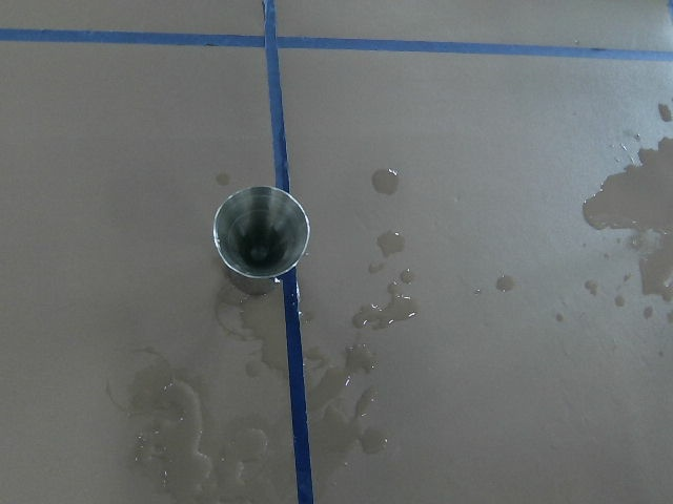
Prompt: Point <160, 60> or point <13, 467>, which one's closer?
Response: point <13, 467>

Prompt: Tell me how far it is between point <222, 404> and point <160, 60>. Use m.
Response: 0.259

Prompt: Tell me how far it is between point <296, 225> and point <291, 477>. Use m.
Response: 0.185

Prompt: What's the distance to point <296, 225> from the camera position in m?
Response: 0.268

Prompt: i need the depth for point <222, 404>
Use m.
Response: 0.339

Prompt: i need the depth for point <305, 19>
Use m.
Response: 0.399

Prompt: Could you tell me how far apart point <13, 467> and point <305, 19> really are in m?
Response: 0.385

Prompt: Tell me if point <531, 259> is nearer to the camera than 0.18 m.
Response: No.

